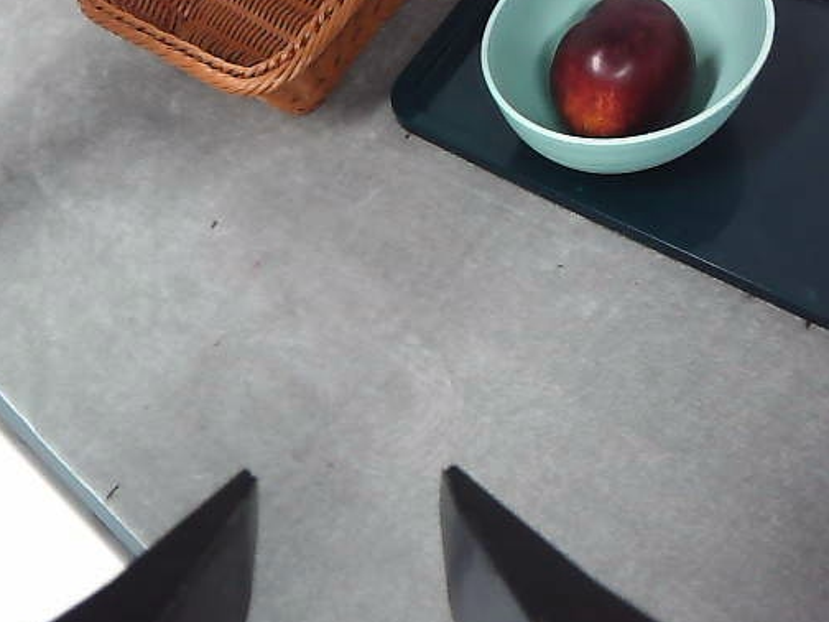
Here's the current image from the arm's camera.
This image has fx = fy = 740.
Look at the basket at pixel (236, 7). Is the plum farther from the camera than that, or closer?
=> closer
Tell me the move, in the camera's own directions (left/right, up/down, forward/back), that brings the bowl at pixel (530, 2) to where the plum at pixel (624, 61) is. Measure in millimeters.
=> right 28; down 46; back 48
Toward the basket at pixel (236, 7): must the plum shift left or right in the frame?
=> left
